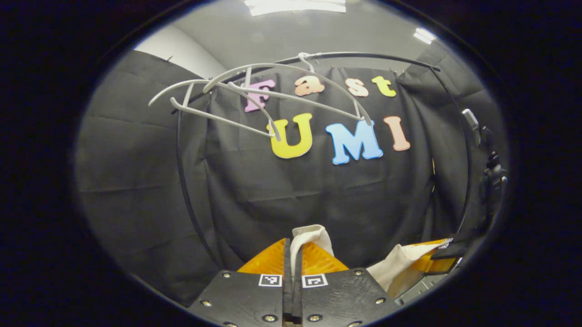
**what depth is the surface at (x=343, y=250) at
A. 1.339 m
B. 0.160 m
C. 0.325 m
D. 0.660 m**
D. 0.660 m

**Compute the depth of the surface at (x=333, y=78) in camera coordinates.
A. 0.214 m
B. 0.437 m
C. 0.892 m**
C. 0.892 m

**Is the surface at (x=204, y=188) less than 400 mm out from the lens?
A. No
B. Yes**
A. No

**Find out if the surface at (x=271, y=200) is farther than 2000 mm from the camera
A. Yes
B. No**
B. No

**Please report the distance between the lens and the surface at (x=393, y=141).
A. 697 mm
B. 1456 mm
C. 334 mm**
A. 697 mm

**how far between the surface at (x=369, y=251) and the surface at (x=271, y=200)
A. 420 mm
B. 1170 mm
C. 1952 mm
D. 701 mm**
D. 701 mm

